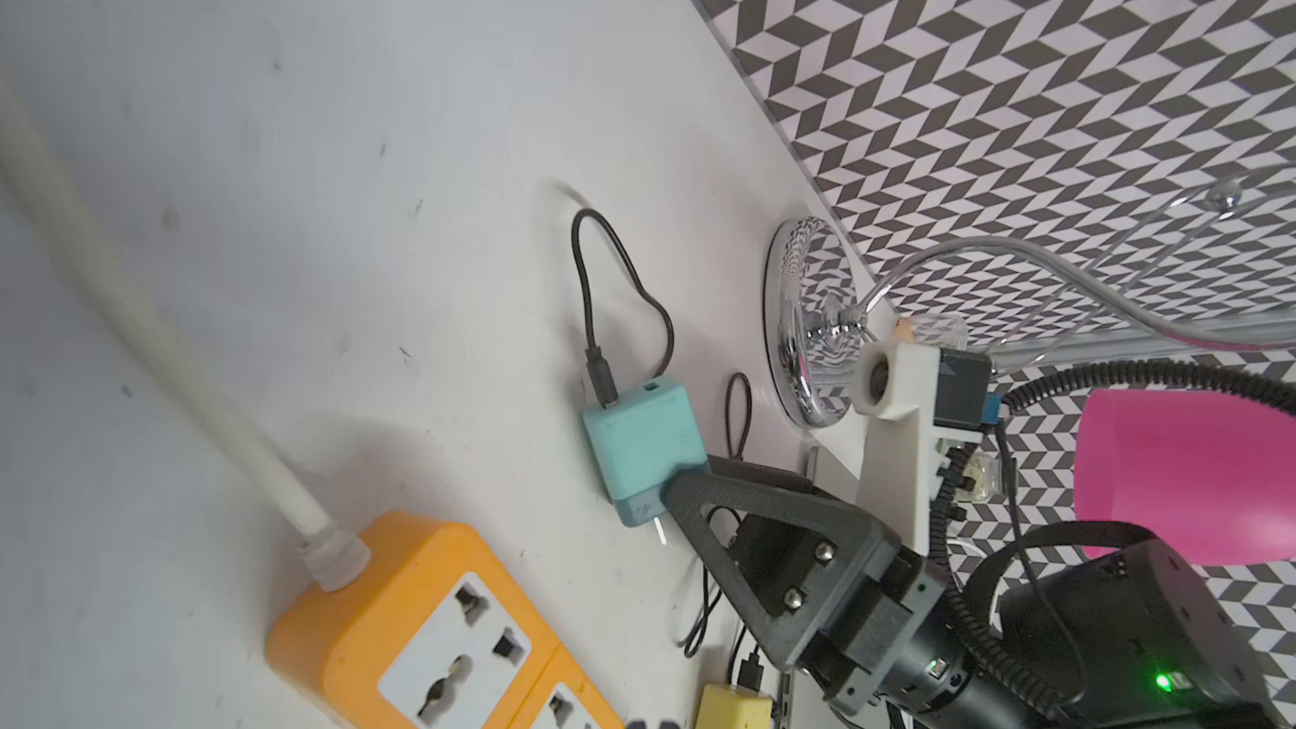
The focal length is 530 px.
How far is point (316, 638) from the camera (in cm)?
12.2
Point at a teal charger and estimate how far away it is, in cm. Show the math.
Position in the image: (642, 431)
Edges: (600, 468), (700, 433)
Span in pixels = sqrt((700 - 600)^2 + (468 - 433)^2) = 106 px
True span ≈ 4.4 cm
Distance = focal length * true span / span in pixels = 530 * 4.4 / 106 = 22.0 cm
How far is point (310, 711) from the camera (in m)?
0.140
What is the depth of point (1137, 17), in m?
0.308
